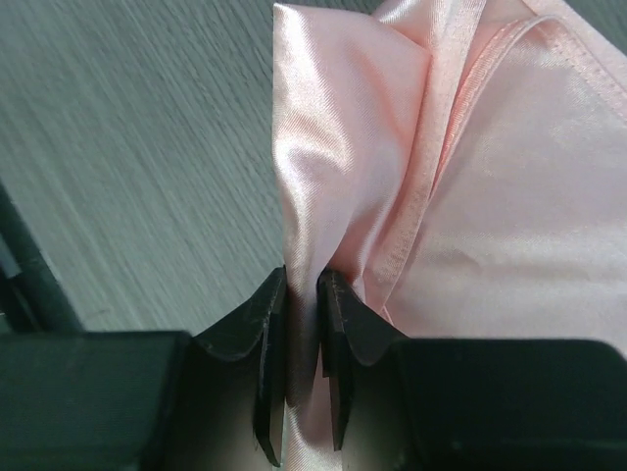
Depth of the napkin near column 470, row 196 from the viewer in centimeters? Number only.
14

What's the distance from my viewpoint to point column 260, row 406 in centimeters? Number only.
7

Give me the difference in range between point column 39, row 271 and point column 292, row 243, the first being farther. Use centimeters. Number only.
7

